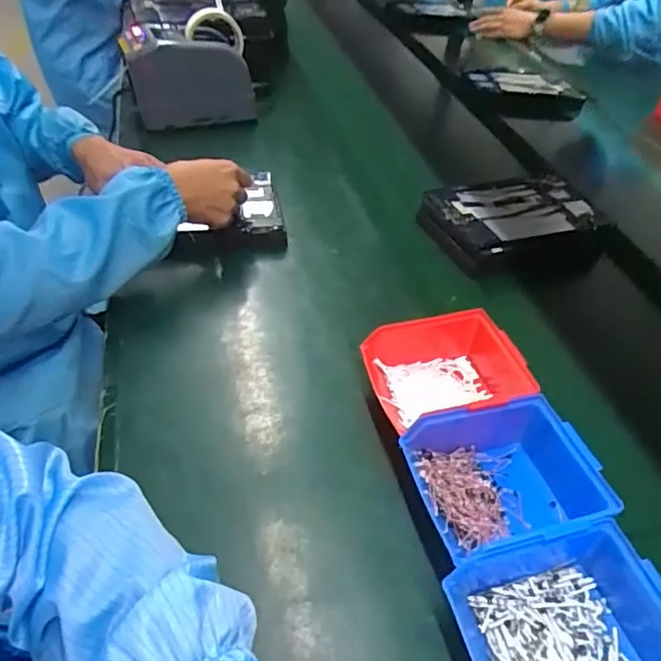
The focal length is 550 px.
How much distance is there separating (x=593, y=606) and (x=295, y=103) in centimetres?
98.3

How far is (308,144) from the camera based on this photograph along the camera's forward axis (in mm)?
1078

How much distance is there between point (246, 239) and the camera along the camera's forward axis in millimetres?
733

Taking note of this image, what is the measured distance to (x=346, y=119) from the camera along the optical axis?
1087mm

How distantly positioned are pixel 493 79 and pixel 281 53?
49.8 centimetres

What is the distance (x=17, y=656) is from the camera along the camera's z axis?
49.7 centimetres

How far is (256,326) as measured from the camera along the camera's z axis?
0.625 m

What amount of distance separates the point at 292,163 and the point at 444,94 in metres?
0.565

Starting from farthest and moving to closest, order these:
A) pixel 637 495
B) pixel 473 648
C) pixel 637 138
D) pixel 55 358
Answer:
pixel 637 138 → pixel 55 358 → pixel 637 495 → pixel 473 648

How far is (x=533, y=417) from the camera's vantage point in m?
0.489

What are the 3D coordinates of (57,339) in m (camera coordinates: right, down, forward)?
(-0.377, 0.013, 0.765)

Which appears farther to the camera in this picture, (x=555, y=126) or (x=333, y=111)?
(x=555, y=126)

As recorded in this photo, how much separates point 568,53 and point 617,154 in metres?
0.383

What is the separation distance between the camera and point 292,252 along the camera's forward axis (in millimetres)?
757

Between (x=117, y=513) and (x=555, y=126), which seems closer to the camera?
(x=117, y=513)

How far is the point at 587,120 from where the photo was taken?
4.837 ft

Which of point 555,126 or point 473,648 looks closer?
point 473,648

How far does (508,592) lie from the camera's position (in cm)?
40.7

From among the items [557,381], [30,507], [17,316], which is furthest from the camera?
[557,381]

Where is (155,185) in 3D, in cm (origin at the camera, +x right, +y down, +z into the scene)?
(-18.9, -15.6, 60.5)

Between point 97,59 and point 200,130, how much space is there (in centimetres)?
98.7

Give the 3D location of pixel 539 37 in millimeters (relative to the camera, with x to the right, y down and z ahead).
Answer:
(613, -855, 1640)

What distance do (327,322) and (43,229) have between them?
30.8 cm
